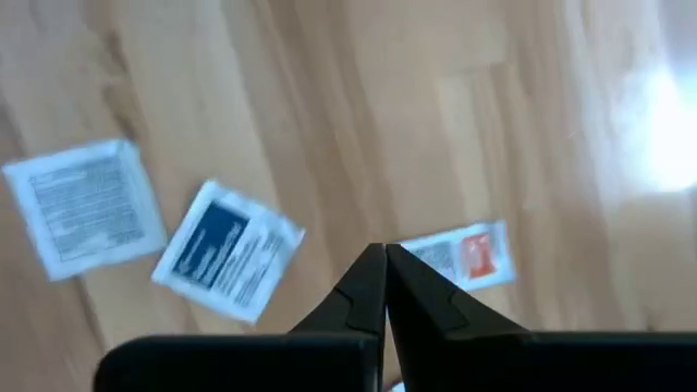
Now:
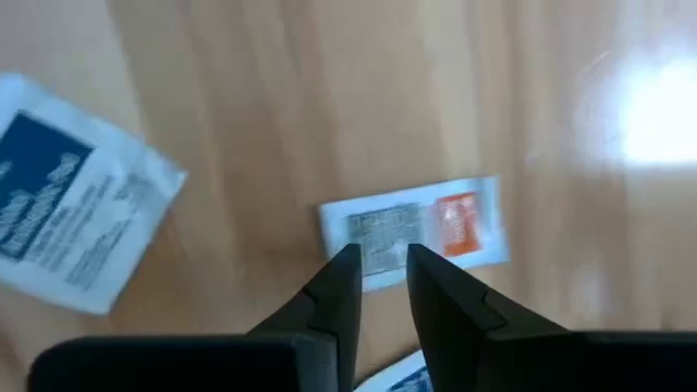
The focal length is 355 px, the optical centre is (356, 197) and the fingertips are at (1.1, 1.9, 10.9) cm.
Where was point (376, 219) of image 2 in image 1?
[423, 253]
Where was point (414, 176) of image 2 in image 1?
[447, 223]
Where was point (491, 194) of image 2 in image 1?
[500, 233]
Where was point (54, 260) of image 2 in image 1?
[228, 289]
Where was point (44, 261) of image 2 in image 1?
[222, 290]
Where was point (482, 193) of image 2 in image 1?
[494, 232]
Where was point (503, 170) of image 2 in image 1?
[508, 216]
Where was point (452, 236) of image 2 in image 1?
[475, 263]
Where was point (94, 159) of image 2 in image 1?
[250, 225]
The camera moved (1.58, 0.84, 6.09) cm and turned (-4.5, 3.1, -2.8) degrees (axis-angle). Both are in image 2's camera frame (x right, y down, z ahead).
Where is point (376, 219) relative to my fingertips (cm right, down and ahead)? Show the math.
Match in image 1: (423, 253)
Lens distortion: small
With the camera's turn undone = (423, 253) rotated by (4.5, -3.1, 2.8) degrees = (401, 227)
Parallax in x = 401 - 376 = 25 px
Pixels from centre = 401 - 356 = 45 px
Depth = (focal length * move right - pixels from centre * move ahead) / parallax = (355 * 1.58 - 45 * 6.09) / 25 = (560.9 - 274.05) / 25 = 286.85 / 25 = 11.5 cm
Right of the camera = (x - centre x) * depth / focal length = (376 - 356) * 11.5 / 355 = 0.6 cm
Down from the camera = (y - centre y) * depth / focal length = (219 - 197) * 11.5 / 355 = 0.7 cm
Offset = (right, down, depth) - fingertips = (0.6, 0.7, 11.5) - (1.1, 1.9, 10.9) = (-0.5, -1.2, 0.6) cm
Is that point where the fingertips would close? maybe
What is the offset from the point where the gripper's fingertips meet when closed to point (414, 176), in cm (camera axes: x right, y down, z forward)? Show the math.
Match in image 1: (447, 223)
Lens distortion: small
With the camera's turn undone = (447, 223) rotated by (4.5, -3.1, 2.8) degrees = (426, 199)
Parallax in y = 199 - 176 = 23 px
Pixels from centre = 199 - 197 = 2 px
Depth = (focal length * move down - pixels from centre * move ahead) / parallax = (355 * 0.84 - 2 * 6.09) / 23 = (298.2 - 12.18) / 23 = 286.02 / 23 = 12.4 cm
Right of the camera = (x - centre x) * depth / focal length = (414 - 356) * 12.4 / 355 = 2.0 cm
Down from the camera = (y - centre y) * depth / focal length = (176 - 197) * 12.4 / 355 = -0.7 cm
Offset = (right, down, depth) - fingertips = (2.0, -0.7, 12.4) - (1.1, 1.9, 10.9) = (0.9, -2.6, 1.5) cm
Is that point where the fingertips would close? no
